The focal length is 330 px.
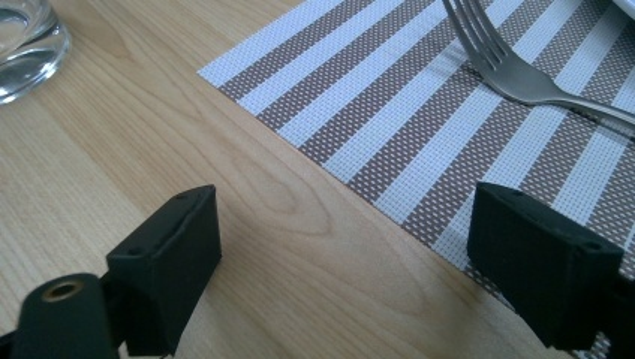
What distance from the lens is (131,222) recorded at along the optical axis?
4.20 inches

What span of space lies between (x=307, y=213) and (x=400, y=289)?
0.122ft

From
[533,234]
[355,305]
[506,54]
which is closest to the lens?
[533,234]

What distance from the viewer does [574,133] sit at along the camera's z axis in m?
0.12

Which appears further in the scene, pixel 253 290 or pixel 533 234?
pixel 253 290

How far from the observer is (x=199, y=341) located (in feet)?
0.29

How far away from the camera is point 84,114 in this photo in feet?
0.42

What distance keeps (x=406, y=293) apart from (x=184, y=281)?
0.204 feet

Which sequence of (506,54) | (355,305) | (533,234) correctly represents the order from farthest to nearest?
(506,54), (355,305), (533,234)

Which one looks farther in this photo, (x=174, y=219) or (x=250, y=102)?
(x=250, y=102)

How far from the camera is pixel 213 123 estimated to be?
0.416 ft

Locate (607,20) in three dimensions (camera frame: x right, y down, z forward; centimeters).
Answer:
(14.2, -7.8, 15.9)

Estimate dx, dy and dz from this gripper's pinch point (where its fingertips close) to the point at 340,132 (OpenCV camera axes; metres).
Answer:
(0.000, -0.024, 0.012)

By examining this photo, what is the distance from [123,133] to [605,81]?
20.0cm

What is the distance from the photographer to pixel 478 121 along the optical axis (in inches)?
5.01

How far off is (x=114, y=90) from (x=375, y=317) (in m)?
0.13

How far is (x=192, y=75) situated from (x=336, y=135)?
69mm

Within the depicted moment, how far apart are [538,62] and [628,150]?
0.166 feet

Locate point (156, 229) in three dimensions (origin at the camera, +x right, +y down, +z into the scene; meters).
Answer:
(-0.033, 0.010, 0.066)

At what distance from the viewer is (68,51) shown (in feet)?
0.48

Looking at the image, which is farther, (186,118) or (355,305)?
(186,118)

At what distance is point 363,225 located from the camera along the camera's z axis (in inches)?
4.19

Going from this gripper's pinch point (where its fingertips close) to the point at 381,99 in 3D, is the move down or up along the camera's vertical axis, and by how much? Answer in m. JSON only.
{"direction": "up", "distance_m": 0.039}

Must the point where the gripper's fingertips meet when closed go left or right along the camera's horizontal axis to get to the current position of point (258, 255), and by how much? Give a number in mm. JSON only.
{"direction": "left", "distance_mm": 27}

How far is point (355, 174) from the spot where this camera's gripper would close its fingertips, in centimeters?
1.0

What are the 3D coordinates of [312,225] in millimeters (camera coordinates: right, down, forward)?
(-2, 15, 106)

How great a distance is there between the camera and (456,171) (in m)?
0.12
